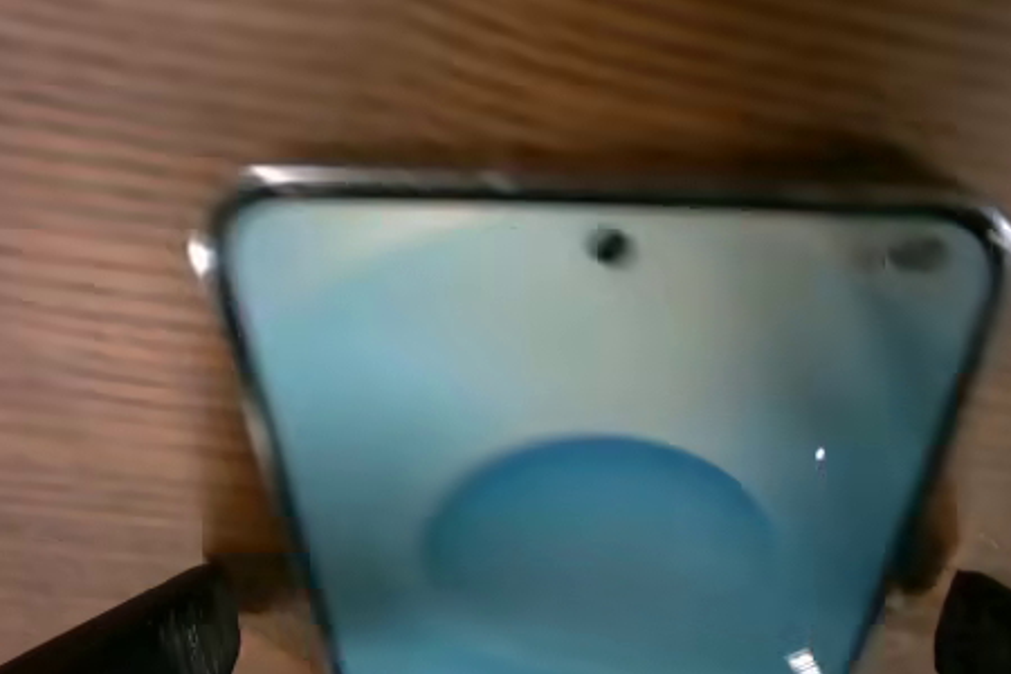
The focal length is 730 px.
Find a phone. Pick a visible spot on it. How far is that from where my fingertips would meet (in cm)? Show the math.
Where the fingertips would meet: pixel (591, 606), depth ~ 9.5 cm
Phone: pixel (605, 387), depth ~ 7.4 cm
Forward = object depth - fingertip depth = 7.4 - 9.5 = -2.1 cm
Right of the fingertips ~ 0.2 cm
Down from the fingertips ~ -3.0 cm
Total distance = sqrt(forward**2 + right**2 + down**2) = sqrt((-2.1)**2 + 0.2**2 + (-3.0)**2) = 3.7 cm
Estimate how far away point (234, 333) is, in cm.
7.5
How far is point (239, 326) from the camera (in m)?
0.07
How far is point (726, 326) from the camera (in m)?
0.07
